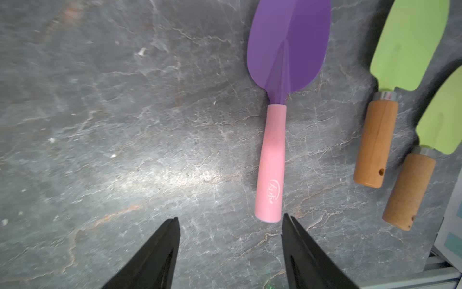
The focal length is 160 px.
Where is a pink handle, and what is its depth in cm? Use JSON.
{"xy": [270, 184], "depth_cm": 14.7}
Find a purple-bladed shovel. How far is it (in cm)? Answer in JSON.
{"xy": [291, 25], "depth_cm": 14.0}
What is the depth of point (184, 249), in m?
0.197
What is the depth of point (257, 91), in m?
0.159
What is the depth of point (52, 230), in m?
0.173
